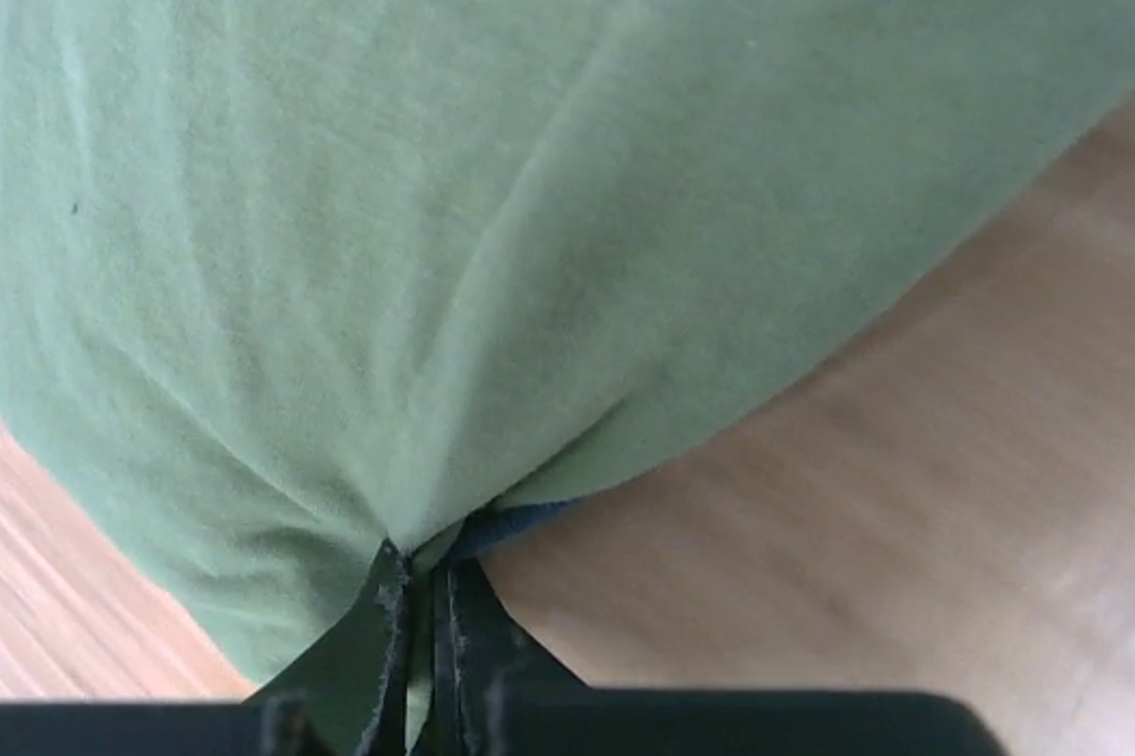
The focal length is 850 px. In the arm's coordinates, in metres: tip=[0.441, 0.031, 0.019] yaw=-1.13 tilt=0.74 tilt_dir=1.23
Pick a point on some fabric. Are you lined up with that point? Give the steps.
Fabric: at (330, 248)
Spot straight below the gripper: (431, 562)
Offset right in the image ~ -0.013 m
Offset up in the image ~ 0.054 m
Image right, in the arm's axes = (cos(yaw), sin(yaw)) = (cos(-1.13), sin(-1.13)) = (0.427, -0.904)
Image up, in the arm's axes = (-sin(yaw), cos(yaw)) = (0.904, 0.427)
Move = offset right * image right + offset up * image up = -0.013 * (0.427, -0.904) + 0.054 * (0.904, 0.427) = (0.043, 0.035) m
New position = tip + move = (0.441, 0.031) + (0.043, 0.035) = (0.484, 0.066) m
Length of the move = sqrt(0.043**2 + 0.035**2) = 0.055 m
Lined up (within 0.02 m)? 0.055 >= 0.02, so no
